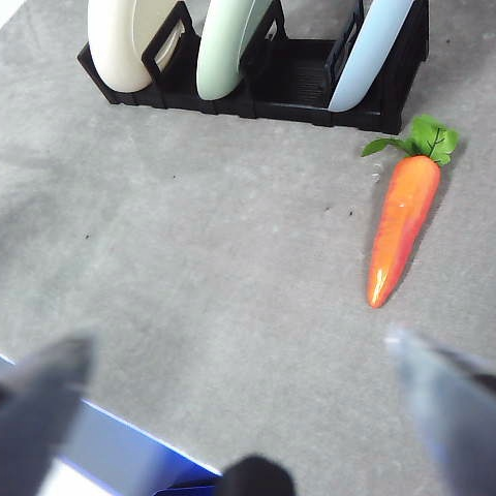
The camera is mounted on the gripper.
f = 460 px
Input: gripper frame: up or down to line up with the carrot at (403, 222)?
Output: Down.
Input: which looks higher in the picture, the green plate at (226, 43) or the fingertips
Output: The green plate at (226, 43).
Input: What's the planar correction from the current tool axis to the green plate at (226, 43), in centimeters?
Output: 1.9 cm left, 9.1 cm up.
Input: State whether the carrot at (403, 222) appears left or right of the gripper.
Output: Right.
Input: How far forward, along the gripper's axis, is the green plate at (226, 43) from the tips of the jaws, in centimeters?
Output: About 36.7 cm.
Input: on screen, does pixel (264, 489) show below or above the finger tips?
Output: Below.
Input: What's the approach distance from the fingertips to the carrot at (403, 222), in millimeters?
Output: About 256 mm.
